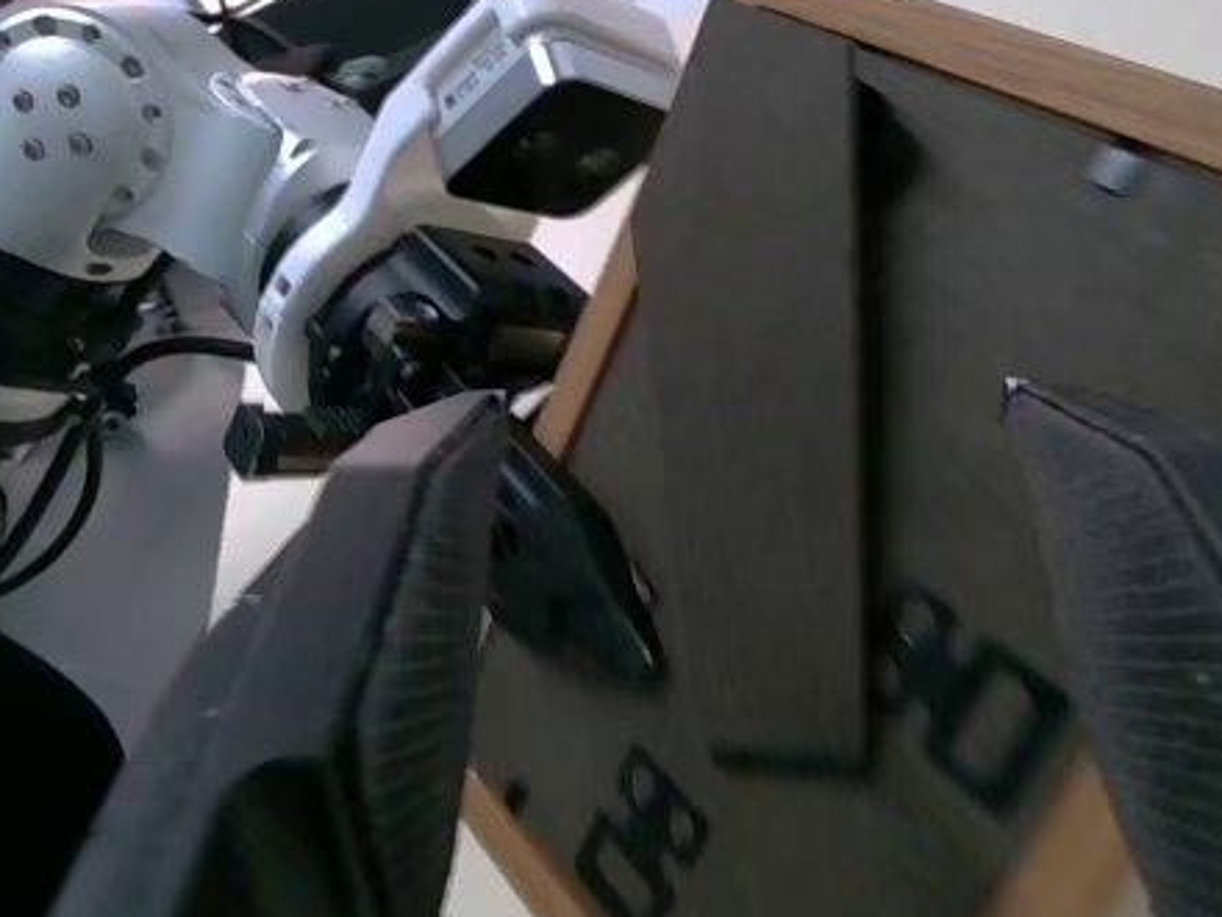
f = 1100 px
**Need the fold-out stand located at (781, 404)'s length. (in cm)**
That's around 12.7 cm.

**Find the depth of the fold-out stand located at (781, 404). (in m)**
It's about 0.175 m away.

